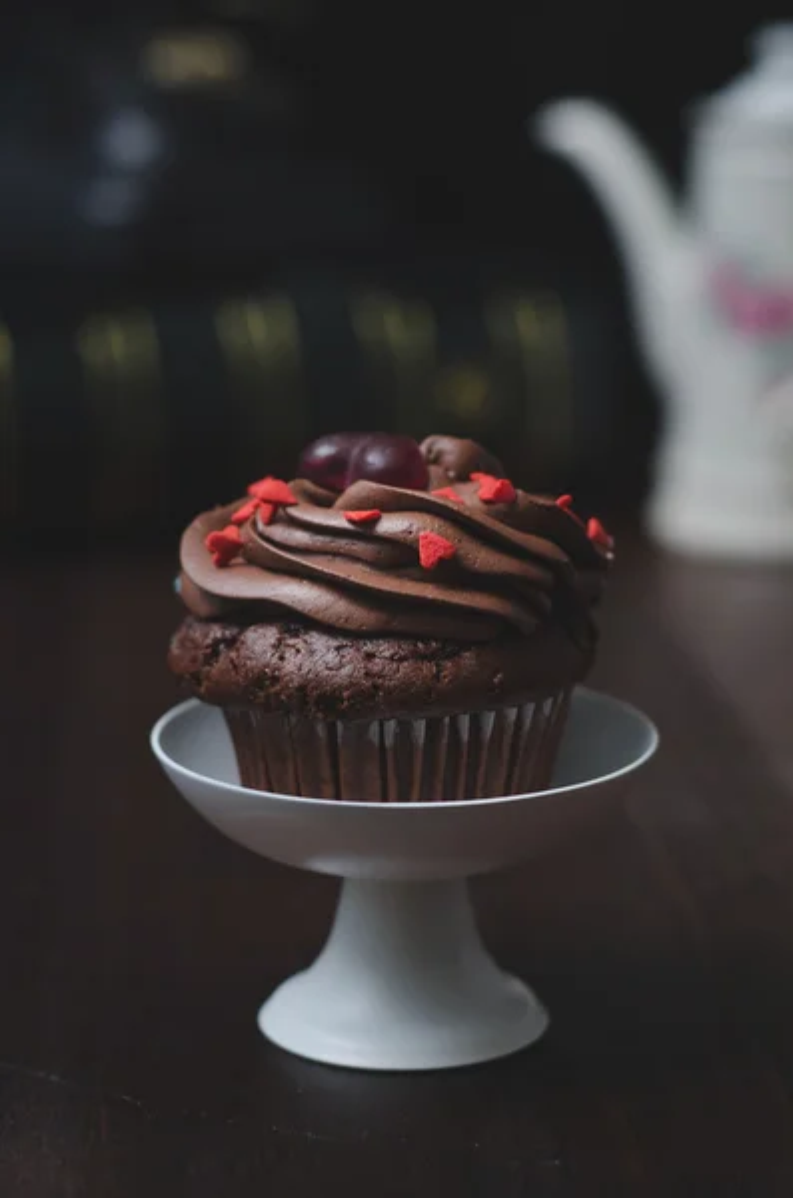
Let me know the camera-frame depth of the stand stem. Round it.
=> 56 cm
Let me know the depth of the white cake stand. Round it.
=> 56 cm
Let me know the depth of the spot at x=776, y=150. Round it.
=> 93 cm
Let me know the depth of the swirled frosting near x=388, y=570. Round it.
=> 53 cm
